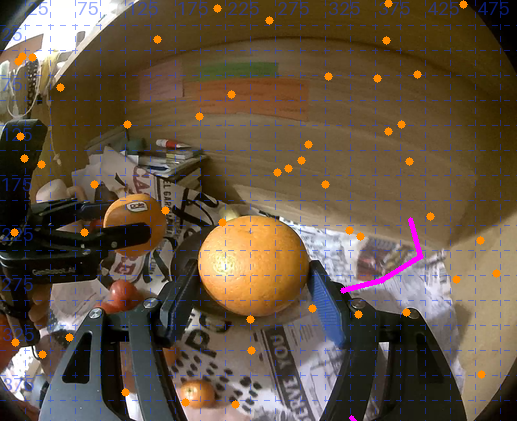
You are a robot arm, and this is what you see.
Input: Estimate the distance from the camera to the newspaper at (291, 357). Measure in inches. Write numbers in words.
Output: seven inches
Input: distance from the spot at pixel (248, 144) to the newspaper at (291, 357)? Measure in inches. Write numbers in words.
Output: thirteen inches
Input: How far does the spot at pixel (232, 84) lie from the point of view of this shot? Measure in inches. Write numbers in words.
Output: eleven inches
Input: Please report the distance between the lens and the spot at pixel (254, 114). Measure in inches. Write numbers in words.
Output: twelve inches
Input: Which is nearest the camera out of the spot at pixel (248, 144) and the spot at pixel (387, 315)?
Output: the spot at pixel (387, 315)
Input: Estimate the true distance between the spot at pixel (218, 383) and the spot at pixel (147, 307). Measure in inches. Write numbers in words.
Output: six inches
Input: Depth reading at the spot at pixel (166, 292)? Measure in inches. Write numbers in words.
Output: three inches
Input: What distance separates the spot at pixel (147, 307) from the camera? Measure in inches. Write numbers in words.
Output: three inches
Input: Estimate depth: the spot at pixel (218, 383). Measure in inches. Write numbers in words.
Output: six inches
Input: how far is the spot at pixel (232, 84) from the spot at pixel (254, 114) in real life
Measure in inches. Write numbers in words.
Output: three inches
